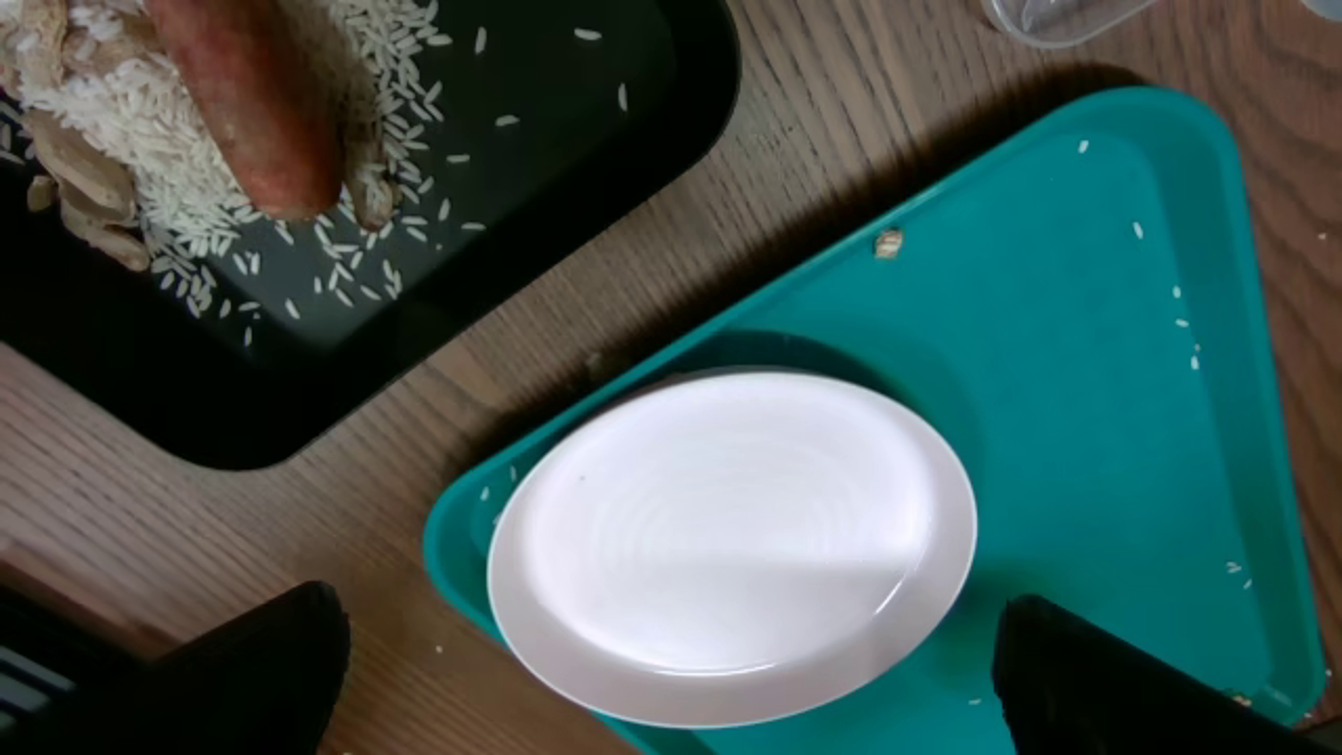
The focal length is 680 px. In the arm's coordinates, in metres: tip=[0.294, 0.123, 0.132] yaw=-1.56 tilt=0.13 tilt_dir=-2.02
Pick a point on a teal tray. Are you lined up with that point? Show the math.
Teal tray: at (1013, 328)
Where the gripper would land: (618, 267)
Error right in the picture ≈ 0.139 m
Error up in the picture ≈ -0.025 m
Picture right, in the arm's axes = (cos(yaw), sin(yaw)) = (cos(-1.56), sin(-1.56)) = (0.011, -1.000)
Picture up, in the arm's axes = (-sin(yaw), cos(yaw)) = (1.000, 0.011)
Move = error right · picture right + error up · picture up = 0.139 · (0.011, -1.000) + (-0.025) · (1.000, 0.011) = (-0.023, -0.139) m
Goal = tip + move = (0.294, 0.123) + (-0.023, -0.139) = (0.271, -0.016) m
Distance to move = √((-0.023)² + (-0.139)²) = 0.141 m
Lined up (within 0.02 m)? 0.141 ≥ 0.02, so no
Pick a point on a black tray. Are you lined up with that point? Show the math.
Black tray: at (225, 401)
Where the gripper would land: (618, 267)
Error right in the picture ≈ -0.122 m
Error up in the picture ≈ -0.032 m
Picture right, in the arm's axes = (cos(yaw), sin(yaw)) = (cos(-1.56), sin(-1.56)) = (0.011, -1.000)
Picture up, in the arm's axes = (-sin(yaw), cos(yaw)) = (1.000, 0.011)
Move = error right · picture right + error up · picture up = -0.122 · (0.011, -1.000) + (-0.032) · (1.000, 0.011) = (-0.033, 0.122) m
Goal = tip + move = (0.294, 0.123) + (-0.033, 0.122) = (0.261, 0.245) m
Distance to move = √((-0.033)² + 0.122²) = 0.126 m
Lined up (within 0.02 m)? 0.126 ≥ 0.02, so no
